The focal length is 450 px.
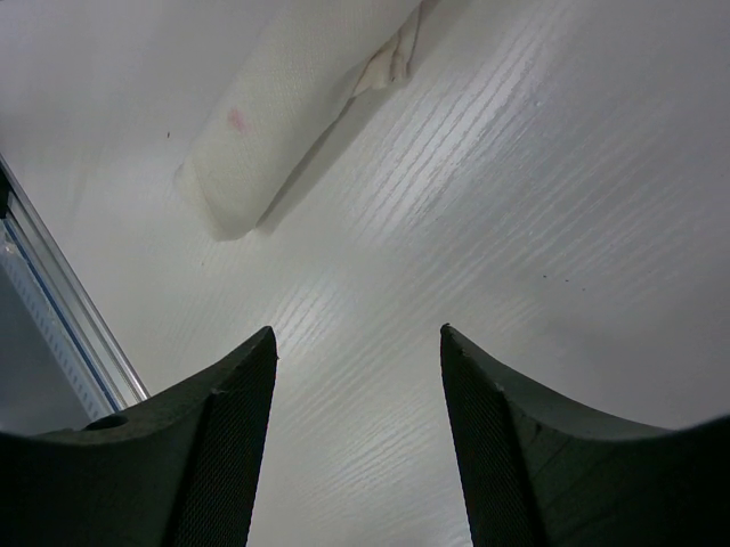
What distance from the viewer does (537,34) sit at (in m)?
0.147

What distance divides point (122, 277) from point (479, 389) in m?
0.337

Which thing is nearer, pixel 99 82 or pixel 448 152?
pixel 448 152

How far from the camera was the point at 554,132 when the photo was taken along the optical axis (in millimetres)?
152

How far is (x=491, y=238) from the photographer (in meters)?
0.174

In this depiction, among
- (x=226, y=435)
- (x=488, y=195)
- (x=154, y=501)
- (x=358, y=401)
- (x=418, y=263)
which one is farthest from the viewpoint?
(x=358, y=401)

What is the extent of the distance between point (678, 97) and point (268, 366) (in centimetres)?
14.6

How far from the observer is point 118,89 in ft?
0.971

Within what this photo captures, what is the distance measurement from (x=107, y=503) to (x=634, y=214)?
15.7 cm

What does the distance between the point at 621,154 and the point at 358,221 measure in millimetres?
109

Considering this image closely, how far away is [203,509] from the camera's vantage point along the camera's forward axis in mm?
83

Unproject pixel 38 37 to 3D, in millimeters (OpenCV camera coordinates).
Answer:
(-251, -184, 341)

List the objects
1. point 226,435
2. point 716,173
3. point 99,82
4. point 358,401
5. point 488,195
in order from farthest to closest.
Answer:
point 99,82, point 358,401, point 488,195, point 716,173, point 226,435

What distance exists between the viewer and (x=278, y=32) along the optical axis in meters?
0.176

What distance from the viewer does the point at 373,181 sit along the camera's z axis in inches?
7.79

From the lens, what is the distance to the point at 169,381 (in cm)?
35.2

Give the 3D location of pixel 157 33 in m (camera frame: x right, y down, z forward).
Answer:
(-0.120, -0.141, 0.258)

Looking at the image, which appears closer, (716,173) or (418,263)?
(716,173)

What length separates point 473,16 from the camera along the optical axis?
0.516 ft

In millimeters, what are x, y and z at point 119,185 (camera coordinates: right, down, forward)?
(-179, -66, 325)

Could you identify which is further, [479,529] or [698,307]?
[698,307]
